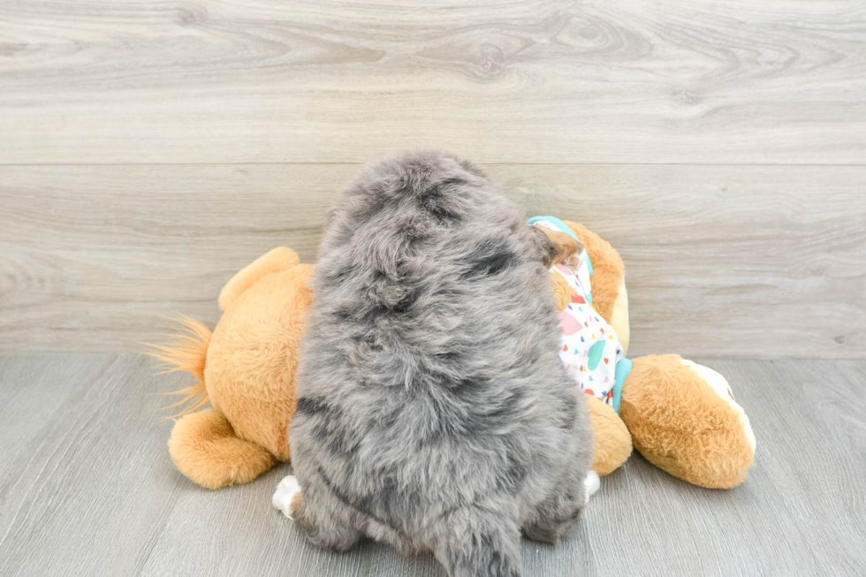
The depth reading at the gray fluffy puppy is 440 mm.
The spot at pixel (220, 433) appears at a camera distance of 590 mm.
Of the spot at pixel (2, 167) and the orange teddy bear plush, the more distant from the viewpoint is the spot at pixel (2, 167).
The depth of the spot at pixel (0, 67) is 635 mm.
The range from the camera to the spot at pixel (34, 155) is 663 mm.
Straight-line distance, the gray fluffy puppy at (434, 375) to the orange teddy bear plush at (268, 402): 172 mm.
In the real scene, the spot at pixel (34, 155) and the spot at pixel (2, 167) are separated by 35 mm, point to point.
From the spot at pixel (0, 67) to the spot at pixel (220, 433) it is 370 mm.
